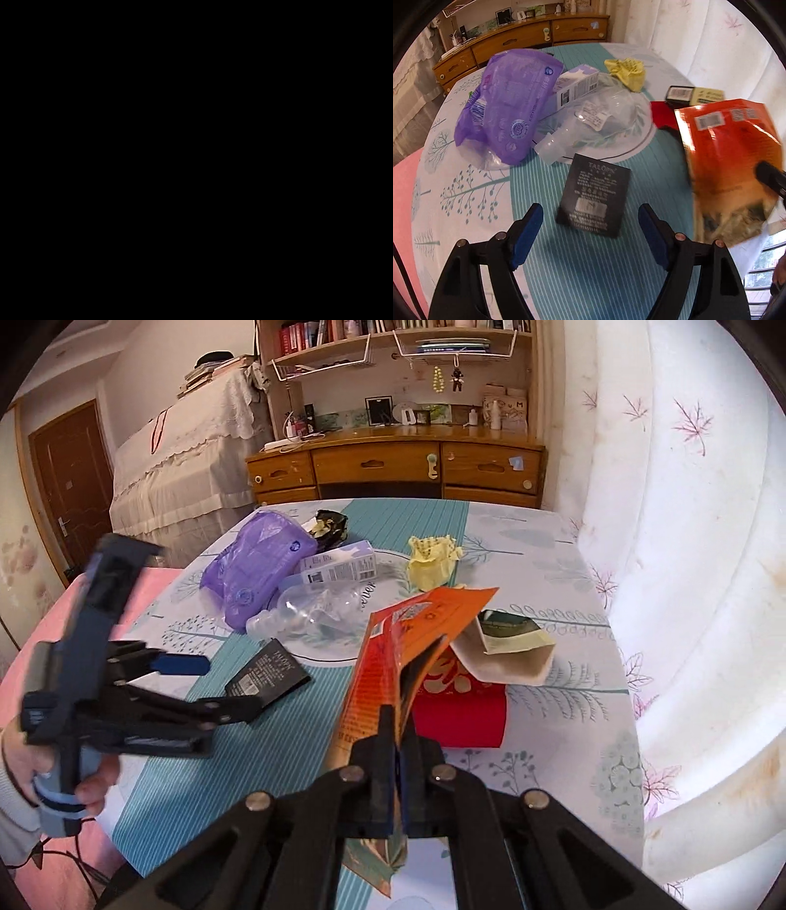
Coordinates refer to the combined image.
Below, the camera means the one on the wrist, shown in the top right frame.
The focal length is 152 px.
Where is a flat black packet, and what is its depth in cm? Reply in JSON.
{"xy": [595, 194], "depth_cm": 13.7}
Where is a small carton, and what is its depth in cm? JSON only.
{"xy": [575, 86], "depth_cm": 18.4}
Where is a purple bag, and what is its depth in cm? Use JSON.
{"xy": [504, 103], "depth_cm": 12.2}
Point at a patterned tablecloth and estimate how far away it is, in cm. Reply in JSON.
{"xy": [467, 172], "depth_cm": 15.2}
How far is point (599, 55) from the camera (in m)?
0.301
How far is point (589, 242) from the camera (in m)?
0.126
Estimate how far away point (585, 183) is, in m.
0.140
